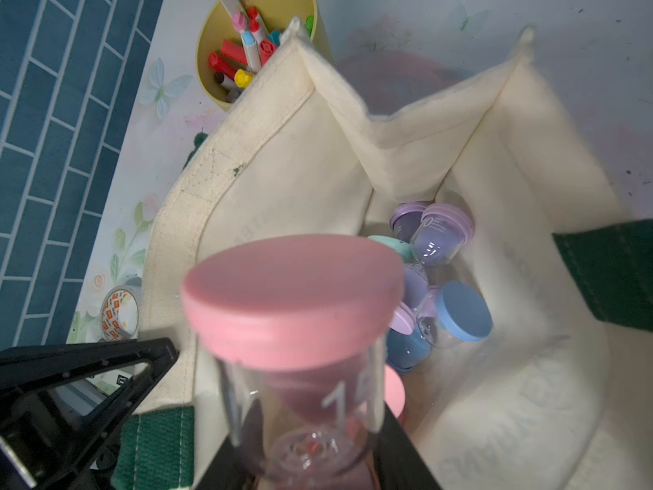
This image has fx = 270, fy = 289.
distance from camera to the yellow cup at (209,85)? 26.0 centimetres, roughly.
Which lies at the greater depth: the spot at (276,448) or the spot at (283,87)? Probably the spot at (283,87).
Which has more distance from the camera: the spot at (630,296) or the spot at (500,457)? The spot at (500,457), I'd say.
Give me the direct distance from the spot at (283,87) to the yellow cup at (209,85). ~15.9 centimetres
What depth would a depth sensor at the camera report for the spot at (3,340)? It's about 42.3 centimetres away.
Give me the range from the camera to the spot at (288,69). About 13.9 centimetres.
